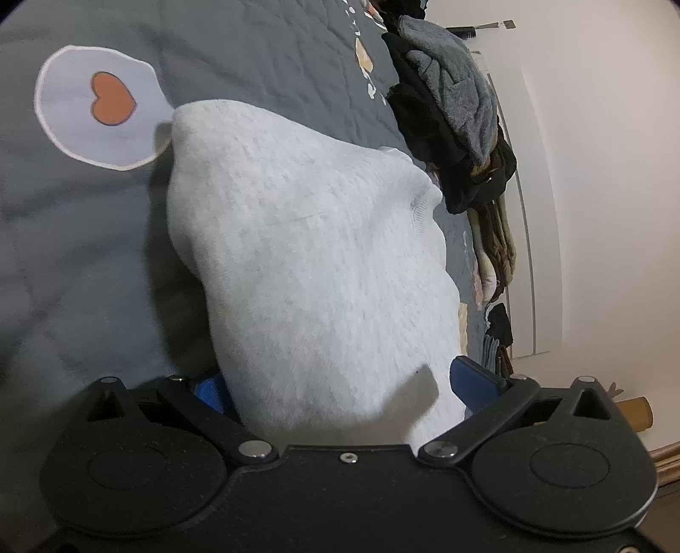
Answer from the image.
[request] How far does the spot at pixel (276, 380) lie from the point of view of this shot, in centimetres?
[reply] 10.4 centimetres
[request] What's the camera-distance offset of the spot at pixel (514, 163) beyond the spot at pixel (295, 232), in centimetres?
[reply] 123.0 centimetres
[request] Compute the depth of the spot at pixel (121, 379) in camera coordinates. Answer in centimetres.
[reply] 8.8 centimetres
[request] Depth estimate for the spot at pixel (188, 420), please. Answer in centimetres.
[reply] 6.8 centimetres
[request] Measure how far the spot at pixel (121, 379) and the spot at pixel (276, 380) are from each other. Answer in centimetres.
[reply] 6.0 centimetres
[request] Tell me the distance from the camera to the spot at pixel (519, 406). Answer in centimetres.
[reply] 7.6 centimetres
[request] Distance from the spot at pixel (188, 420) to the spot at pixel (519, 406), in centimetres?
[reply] 9.0 centimetres
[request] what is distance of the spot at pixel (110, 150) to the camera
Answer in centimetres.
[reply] 9.0 centimetres
